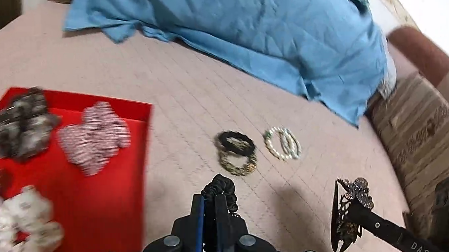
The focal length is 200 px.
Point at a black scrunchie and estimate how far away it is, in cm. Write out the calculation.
Location: (223, 137)
Edges: (217, 136), (254, 149)
Size in the image = sqrt((254 - 217)^2 + (149 - 136)^2) = 39 px
True size ≈ 5.9 cm
Distance from the camera = focal length * true size / size in the image = 200 * 5.9 / 39 = 30.3 cm
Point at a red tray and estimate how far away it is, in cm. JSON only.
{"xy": [99, 210], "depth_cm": 18.2}
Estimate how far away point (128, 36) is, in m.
0.399
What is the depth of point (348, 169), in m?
0.390
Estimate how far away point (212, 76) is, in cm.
40.9
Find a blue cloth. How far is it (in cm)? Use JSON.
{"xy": [262, 11], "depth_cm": 40.9}
